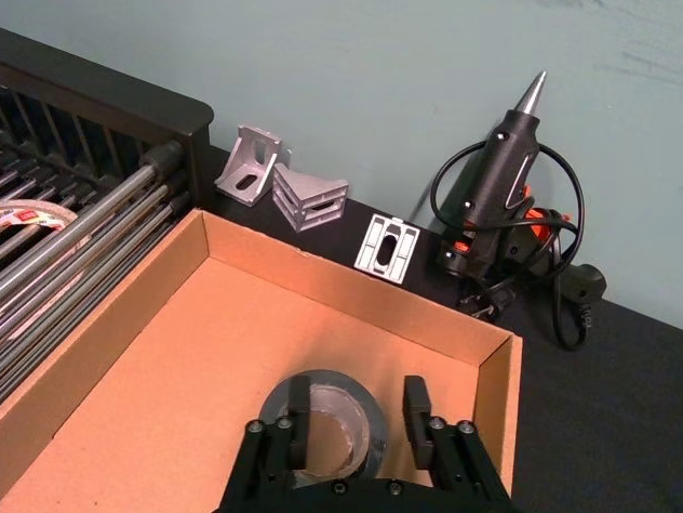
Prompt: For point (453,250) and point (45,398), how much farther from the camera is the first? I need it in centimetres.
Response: 7.8 cm

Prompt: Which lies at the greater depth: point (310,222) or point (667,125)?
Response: Point (310,222)

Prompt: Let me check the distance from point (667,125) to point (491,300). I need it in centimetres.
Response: 13.9 cm

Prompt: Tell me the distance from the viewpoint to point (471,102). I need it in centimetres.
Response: 26.8 cm

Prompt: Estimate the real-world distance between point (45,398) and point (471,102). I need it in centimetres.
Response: 27.9 cm

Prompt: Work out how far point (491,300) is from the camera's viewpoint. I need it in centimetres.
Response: 27.6 cm

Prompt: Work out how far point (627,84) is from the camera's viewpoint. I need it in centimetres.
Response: 23.1 cm

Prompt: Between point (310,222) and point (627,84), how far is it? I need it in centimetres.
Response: 21.0 cm

